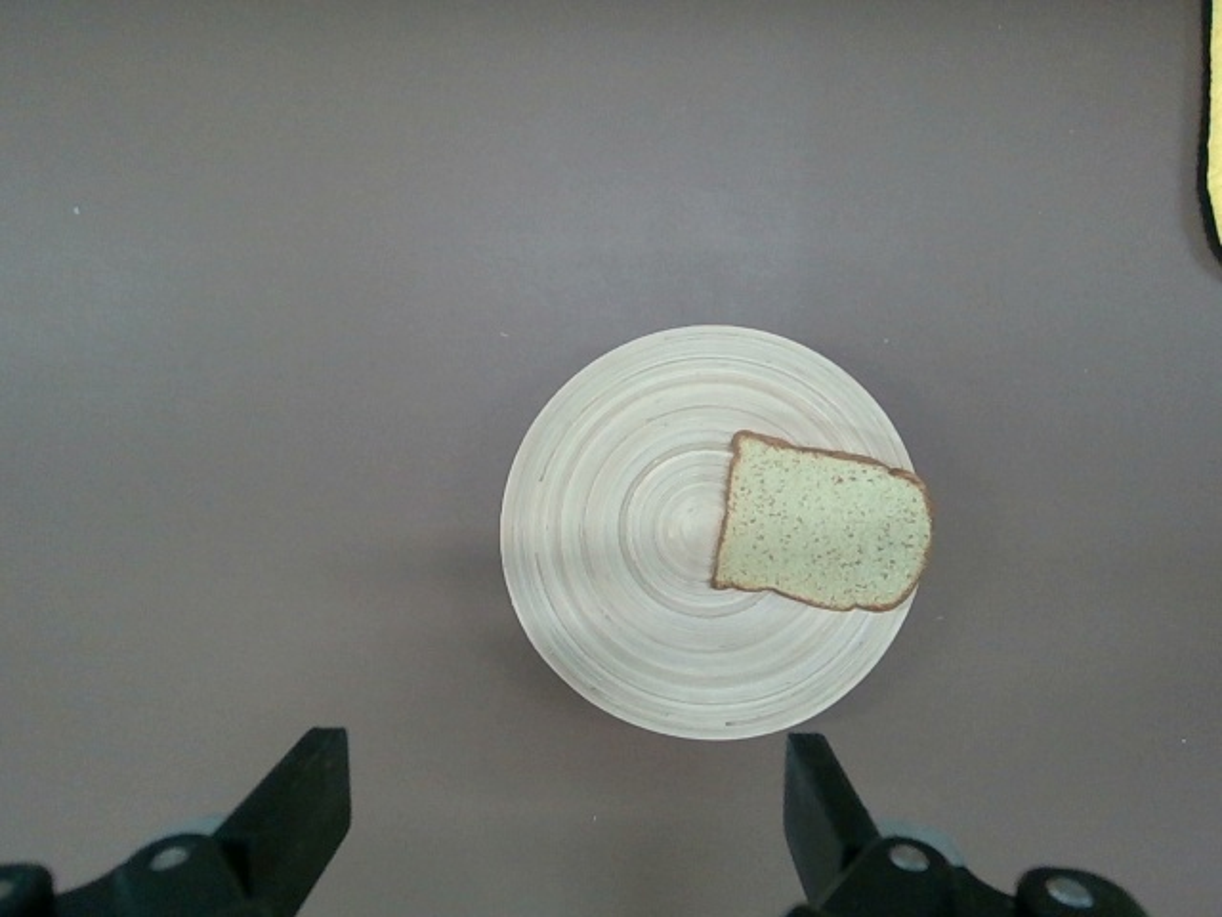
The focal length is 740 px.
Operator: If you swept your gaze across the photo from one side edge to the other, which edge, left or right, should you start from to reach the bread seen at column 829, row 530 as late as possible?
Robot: left
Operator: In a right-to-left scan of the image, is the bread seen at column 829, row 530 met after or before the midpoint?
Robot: before
